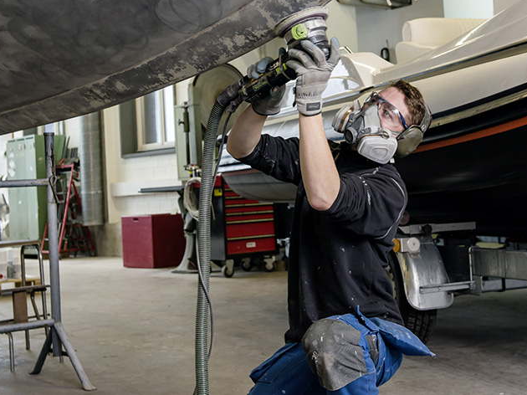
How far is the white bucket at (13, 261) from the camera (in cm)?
539.5
